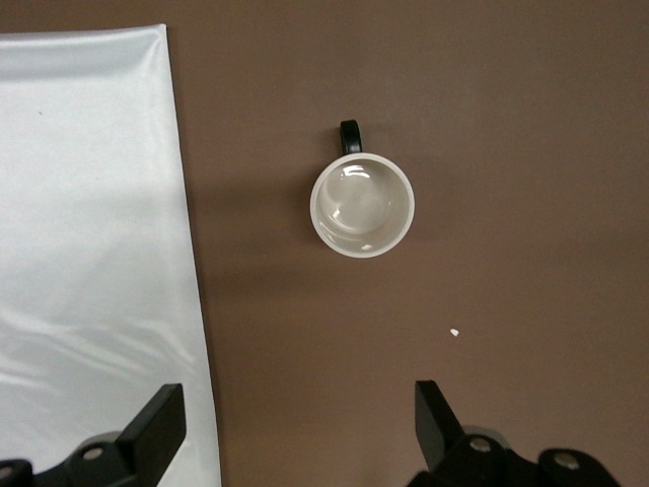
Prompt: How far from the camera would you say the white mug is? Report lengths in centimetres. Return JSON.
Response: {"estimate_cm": 44.6}

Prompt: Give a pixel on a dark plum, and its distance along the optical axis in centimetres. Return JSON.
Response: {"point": null, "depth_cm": null}

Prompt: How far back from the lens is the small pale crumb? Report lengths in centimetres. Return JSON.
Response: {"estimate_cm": 48.2}

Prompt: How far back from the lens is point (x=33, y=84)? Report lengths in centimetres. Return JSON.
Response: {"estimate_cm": 42.5}

